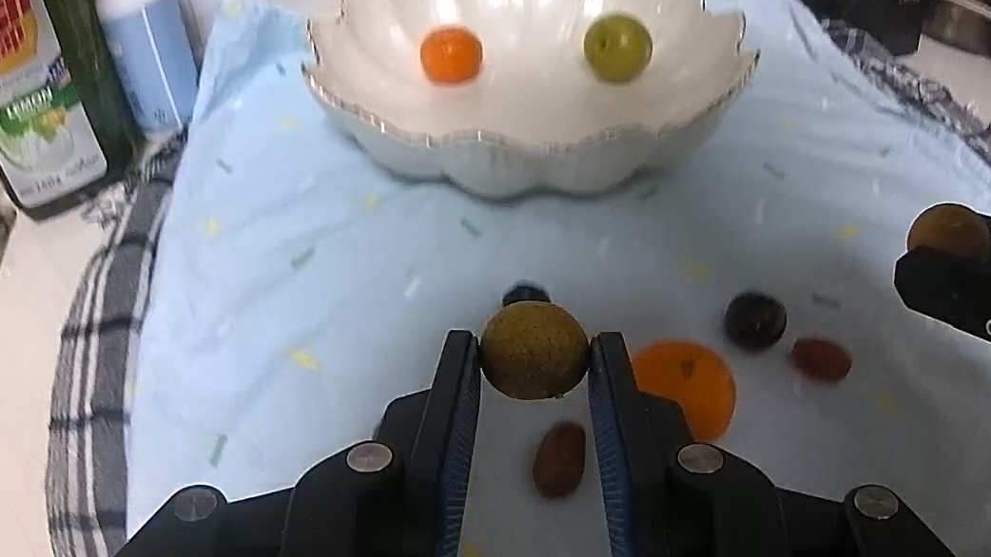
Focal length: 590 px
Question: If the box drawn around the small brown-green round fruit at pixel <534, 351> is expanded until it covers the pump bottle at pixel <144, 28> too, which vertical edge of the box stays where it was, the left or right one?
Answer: right

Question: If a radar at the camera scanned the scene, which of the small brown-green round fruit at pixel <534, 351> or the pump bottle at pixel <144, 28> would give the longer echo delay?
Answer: the pump bottle

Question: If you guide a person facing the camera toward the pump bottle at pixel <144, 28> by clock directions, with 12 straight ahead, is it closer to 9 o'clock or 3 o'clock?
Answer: 3 o'clock

